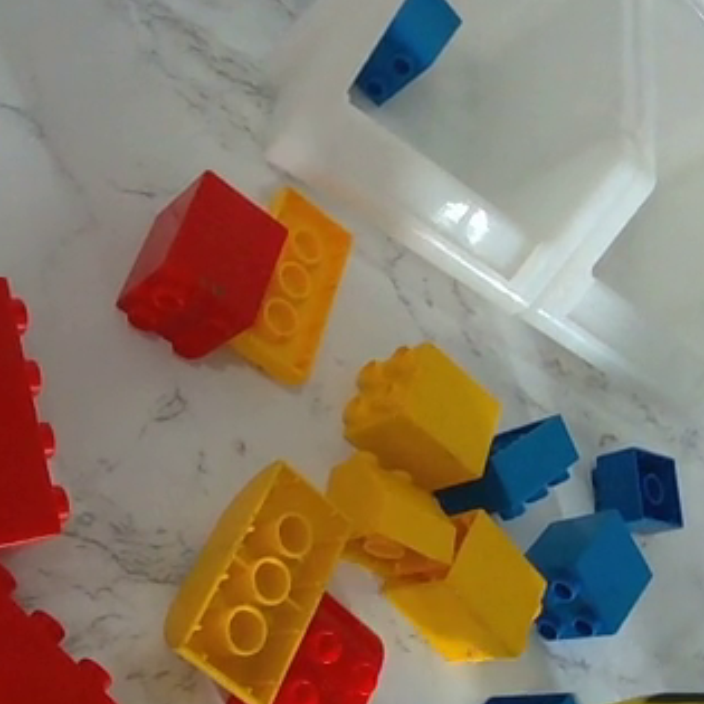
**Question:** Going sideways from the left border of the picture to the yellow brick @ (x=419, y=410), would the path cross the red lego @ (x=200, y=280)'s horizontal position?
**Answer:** Yes.

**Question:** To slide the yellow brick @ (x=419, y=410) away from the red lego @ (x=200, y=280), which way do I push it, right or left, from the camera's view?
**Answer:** Right.

